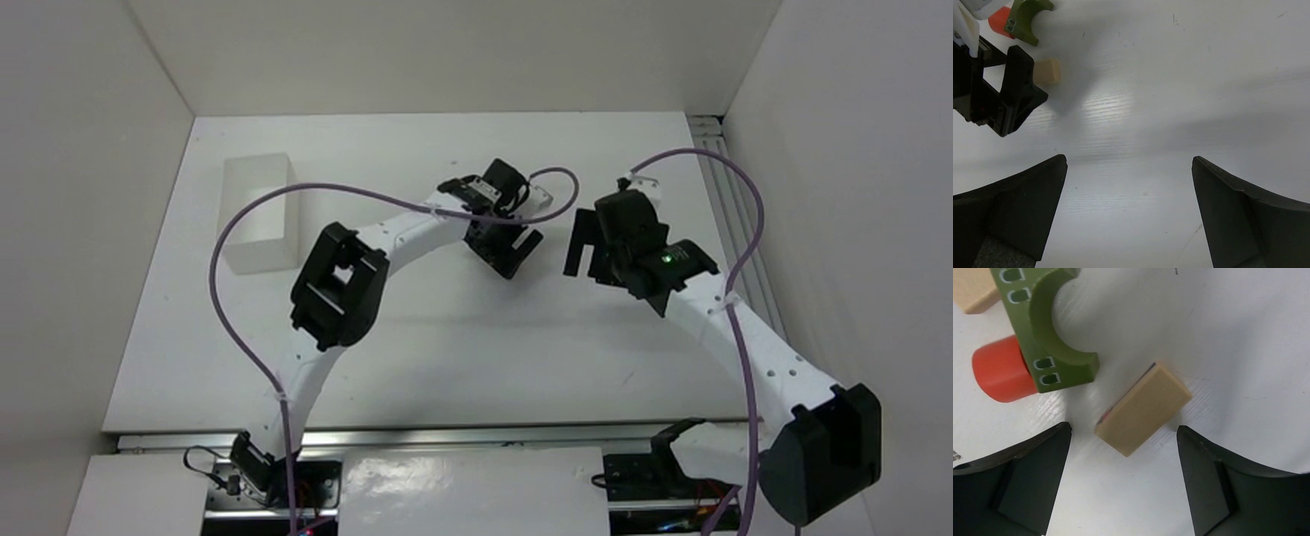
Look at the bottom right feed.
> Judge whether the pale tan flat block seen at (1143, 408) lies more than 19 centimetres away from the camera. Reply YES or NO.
NO
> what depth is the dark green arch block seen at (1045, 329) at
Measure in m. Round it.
roughly 0.11 metres
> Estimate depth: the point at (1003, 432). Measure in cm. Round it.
roughly 15 centimetres
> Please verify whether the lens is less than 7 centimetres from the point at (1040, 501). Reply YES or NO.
NO
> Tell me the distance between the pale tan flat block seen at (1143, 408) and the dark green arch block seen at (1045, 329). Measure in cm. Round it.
roughly 7 centimetres
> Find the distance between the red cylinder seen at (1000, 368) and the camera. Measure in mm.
roughly 118 millimetres
